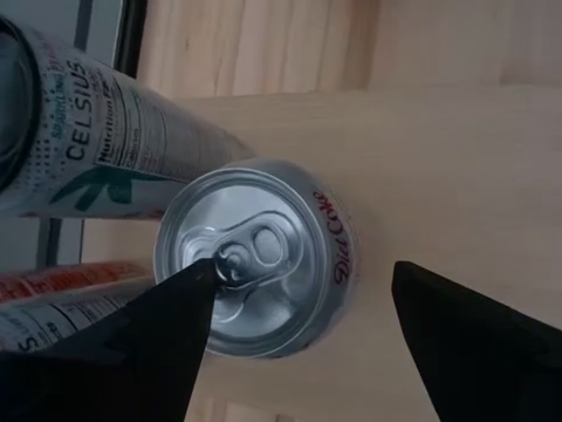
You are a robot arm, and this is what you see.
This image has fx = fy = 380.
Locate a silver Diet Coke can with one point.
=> x=252, y=258
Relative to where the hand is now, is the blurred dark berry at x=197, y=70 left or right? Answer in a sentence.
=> No blurred dark berry in view, so I can't say.
